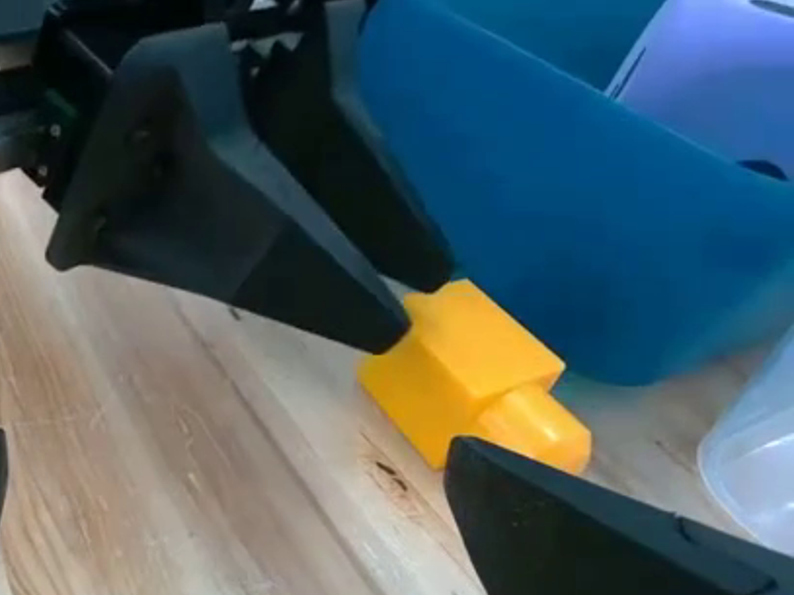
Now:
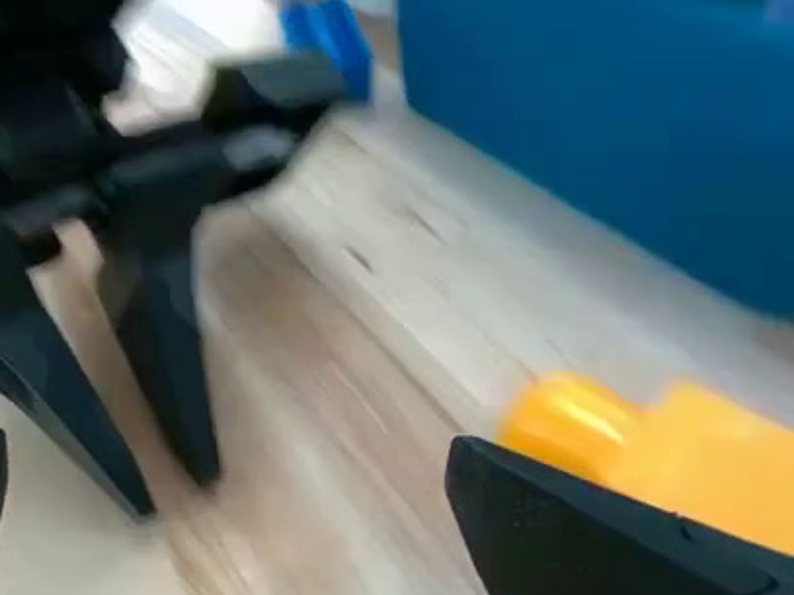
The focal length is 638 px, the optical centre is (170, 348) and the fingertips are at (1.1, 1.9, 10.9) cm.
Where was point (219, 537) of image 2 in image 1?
[60, 562]
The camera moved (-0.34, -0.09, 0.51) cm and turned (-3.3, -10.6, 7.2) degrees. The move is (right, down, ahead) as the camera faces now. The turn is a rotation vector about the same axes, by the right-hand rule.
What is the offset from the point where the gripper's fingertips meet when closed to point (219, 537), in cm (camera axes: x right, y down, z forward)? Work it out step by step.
Same point in image 1: (60, 562)
Lens distortion: small
With the camera's turn undone = (60, 562) rotated by (3.3, 10.6, -7.2) degrees = (204, 524)
Shift in x = 204 - 219 = -15 px
Pixels from centre = 204 - 170 = 34 px
Depth = (focal length × move right - pixels from centre × move ahead) / shift = (638 × (-0.34) - 34 × 0.51) / (-15) = (-216.92 - 17.34) / (-15) = -234.26 / (-15) = 15.6 cm
Right of the camera = (x - centre x) × depth / focal length = (219 - 170) × 15.6 / 638 = 1.2 cm
Down from the camera = (y - centre y) × depth / focal length = (537 - 348) × 15.6 / 638 = 4.6 cm
Offset = (right, down, depth) - fingertips = (1.2, 4.6, 15.6) - (1.1, 1.9, 10.9) = (0.1, 2.7, 4.7) cm
Between the fingers? no
